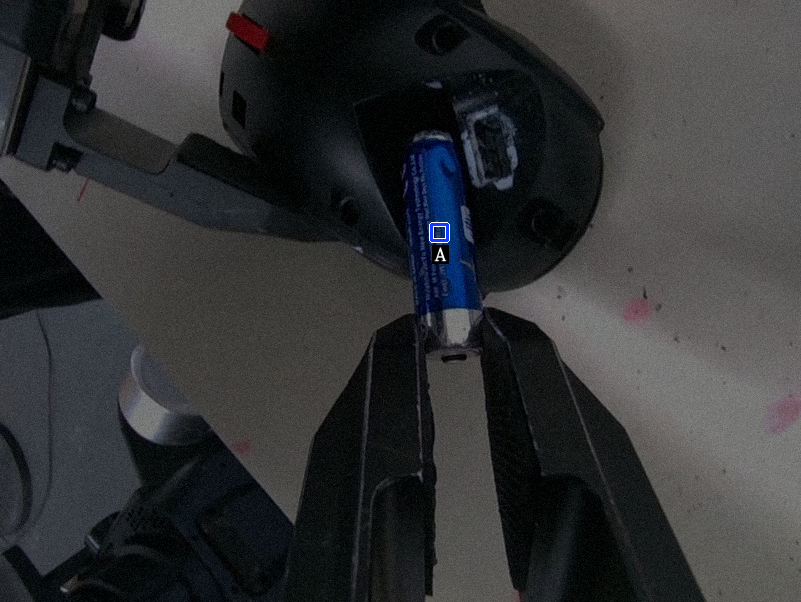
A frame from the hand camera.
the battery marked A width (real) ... 1.3 centimetres
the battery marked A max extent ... 4.7 centimetres
